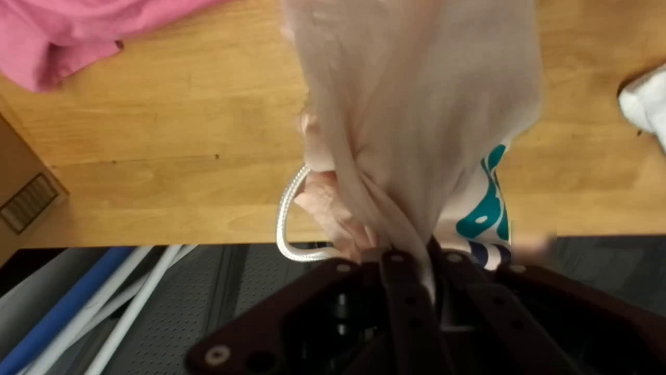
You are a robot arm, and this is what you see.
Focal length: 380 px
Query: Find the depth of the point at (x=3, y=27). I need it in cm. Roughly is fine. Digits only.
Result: 30
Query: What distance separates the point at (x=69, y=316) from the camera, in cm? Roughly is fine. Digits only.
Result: 113
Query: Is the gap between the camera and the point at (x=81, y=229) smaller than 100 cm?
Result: Yes
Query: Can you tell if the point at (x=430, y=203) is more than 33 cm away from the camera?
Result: No
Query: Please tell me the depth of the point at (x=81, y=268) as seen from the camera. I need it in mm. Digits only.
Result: 1300
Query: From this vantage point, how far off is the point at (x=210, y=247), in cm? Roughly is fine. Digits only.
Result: 122
